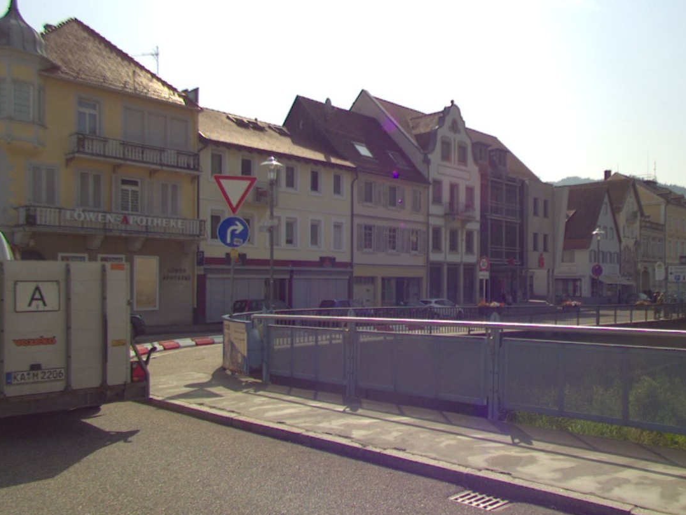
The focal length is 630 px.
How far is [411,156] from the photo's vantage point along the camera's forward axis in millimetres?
47034

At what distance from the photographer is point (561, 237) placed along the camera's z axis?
5973 centimetres

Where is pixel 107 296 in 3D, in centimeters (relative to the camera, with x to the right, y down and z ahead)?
(-245, 40, 691)

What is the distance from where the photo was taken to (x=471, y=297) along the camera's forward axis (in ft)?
166

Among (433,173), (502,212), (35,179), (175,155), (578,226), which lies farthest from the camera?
(578,226)

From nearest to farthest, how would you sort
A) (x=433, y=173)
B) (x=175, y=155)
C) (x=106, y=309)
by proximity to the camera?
(x=106, y=309) < (x=175, y=155) < (x=433, y=173)

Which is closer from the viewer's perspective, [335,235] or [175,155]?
[175,155]

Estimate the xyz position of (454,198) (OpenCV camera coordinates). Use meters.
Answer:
(8.76, -4.47, 49.08)

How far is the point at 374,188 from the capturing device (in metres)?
42.2

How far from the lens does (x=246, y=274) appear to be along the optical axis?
34.5 metres

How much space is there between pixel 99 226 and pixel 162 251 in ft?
10.5

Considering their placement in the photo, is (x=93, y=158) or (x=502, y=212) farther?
(x=502, y=212)

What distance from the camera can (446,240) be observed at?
47.7 m

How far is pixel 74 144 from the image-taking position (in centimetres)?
2812

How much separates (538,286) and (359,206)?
36.1 metres

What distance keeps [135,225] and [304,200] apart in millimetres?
11320

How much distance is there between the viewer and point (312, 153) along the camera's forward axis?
40.2 meters

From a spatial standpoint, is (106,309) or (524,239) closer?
(106,309)

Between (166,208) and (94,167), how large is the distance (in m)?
3.74

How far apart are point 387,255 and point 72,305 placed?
120 feet

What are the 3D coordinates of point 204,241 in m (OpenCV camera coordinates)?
(-6.56, -0.71, 31.26)

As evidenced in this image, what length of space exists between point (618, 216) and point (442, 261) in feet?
117

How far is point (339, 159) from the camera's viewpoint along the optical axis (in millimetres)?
40788
